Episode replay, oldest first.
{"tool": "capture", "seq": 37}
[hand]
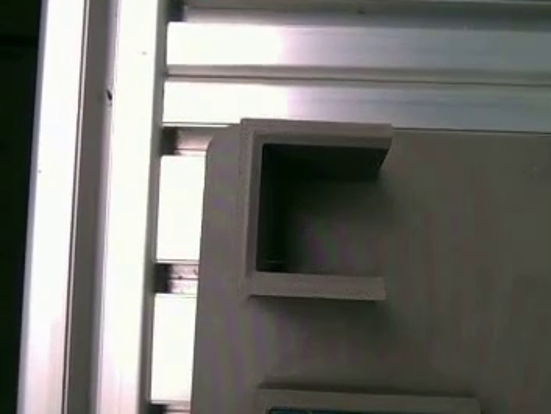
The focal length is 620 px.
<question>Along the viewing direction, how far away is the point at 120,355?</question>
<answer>About 17.8 cm.</answer>
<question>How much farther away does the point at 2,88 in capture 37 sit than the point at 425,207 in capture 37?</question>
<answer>About 90.2 cm.</answer>
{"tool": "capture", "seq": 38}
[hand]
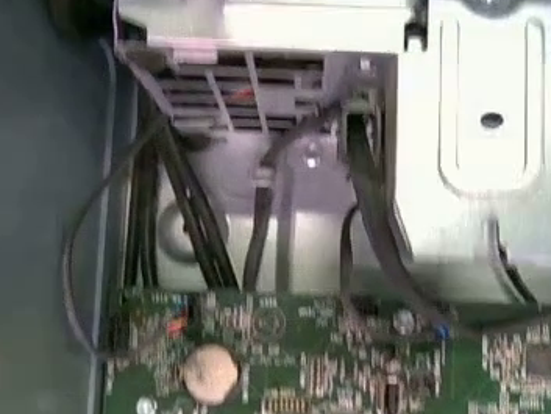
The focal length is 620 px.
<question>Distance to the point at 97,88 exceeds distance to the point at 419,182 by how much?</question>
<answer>About 7.2 cm.</answer>
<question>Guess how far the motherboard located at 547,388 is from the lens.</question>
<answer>About 22.4 cm.</answer>
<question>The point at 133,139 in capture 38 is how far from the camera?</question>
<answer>About 24.1 cm.</answer>
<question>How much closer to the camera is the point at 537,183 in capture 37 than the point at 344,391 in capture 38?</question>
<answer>5.7 cm.</answer>
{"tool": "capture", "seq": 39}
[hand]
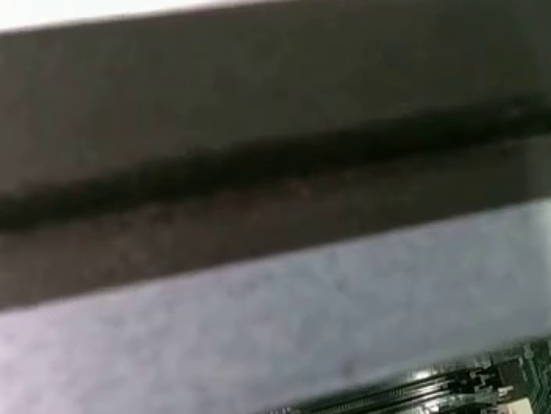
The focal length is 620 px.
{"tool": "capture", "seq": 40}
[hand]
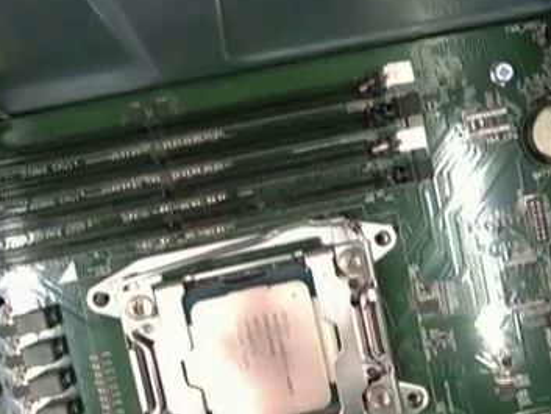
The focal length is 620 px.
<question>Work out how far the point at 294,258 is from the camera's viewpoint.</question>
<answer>About 20.2 cm.</answer>
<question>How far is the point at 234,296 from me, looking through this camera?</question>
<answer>About 19.8 cm.</answer>
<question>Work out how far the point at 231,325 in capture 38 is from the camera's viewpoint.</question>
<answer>About 23.3 cm.</answer>
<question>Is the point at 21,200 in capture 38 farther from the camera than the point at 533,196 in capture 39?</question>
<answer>Yep.</answer>
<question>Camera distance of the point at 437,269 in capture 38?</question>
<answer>About 24.6 cm.</answer>
